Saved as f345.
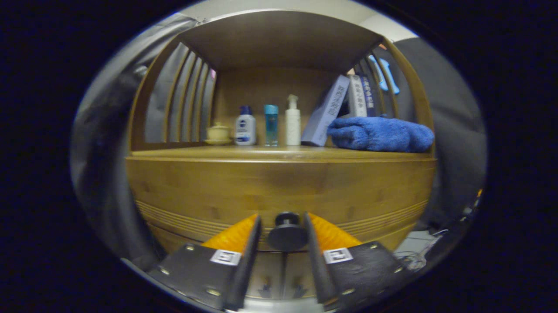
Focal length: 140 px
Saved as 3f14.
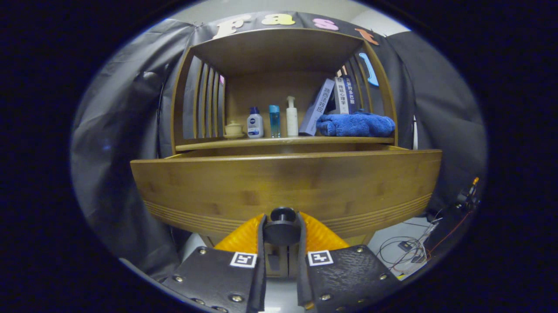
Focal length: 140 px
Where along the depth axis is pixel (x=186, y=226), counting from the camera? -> 149 millimeters
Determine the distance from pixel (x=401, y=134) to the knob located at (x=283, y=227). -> 974 millimeters
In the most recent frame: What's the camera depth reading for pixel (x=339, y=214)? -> 145 millimeters
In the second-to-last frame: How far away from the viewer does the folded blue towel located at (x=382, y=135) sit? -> 148 millimeters
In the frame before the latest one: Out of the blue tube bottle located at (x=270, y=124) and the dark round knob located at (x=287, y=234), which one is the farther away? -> The blue tube bottle
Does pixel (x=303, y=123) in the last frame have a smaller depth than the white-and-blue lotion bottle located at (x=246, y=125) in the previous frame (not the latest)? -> No
